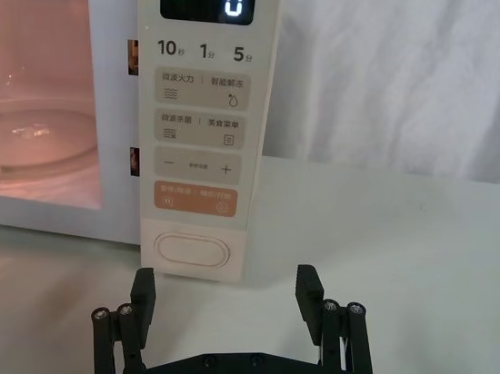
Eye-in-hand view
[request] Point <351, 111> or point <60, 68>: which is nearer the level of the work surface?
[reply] Point <351, 111>
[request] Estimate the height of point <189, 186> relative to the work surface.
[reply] 9.9 cm
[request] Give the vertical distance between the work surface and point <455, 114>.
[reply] 7.6 cm
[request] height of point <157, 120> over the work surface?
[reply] 14.4 cm
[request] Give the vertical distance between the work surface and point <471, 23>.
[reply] 20.5 cm
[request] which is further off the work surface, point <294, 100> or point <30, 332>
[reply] Point <294, 100>
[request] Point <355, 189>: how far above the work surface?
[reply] 0.0 cm
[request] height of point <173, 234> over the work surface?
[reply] 5.5 cm
